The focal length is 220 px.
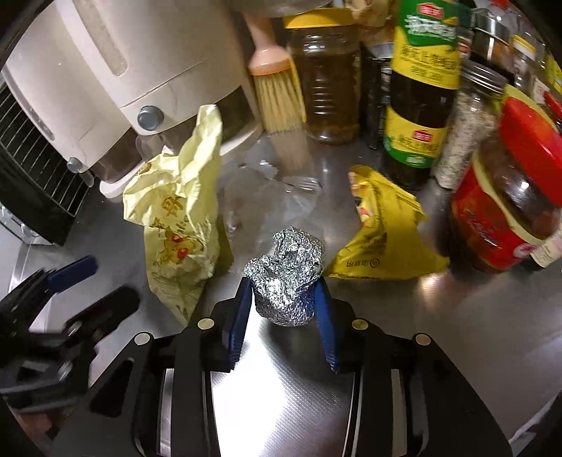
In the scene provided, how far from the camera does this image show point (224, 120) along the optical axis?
0.202m

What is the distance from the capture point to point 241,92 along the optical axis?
18.9 centimetres

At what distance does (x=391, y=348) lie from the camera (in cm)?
5.8

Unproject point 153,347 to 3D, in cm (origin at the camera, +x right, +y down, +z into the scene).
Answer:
(-4.7, 4.3, 6.2)

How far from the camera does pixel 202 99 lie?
159 mm

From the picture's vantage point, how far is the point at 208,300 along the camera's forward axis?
0.154m

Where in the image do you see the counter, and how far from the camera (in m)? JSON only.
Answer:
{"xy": [281, 379], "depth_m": 0.117}

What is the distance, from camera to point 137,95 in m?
0.129

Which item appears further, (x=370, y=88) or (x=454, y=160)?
(x=370, y=88)

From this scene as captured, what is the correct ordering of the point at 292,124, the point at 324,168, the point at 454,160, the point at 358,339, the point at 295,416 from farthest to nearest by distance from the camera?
the point at 292,124 → the point at 324,168 → the point at 454,160 → the point at 295,416 → the point at 358,339

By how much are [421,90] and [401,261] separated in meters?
0.104

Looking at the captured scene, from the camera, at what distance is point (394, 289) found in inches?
5.09

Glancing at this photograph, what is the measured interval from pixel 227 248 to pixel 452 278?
0.177 meters

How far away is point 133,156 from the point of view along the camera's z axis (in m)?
0.254

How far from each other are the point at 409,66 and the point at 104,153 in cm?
33.4

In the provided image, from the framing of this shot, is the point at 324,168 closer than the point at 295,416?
No

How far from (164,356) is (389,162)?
0.196 metres

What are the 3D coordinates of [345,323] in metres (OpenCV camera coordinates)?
(0.026, 0.037, 0.078)
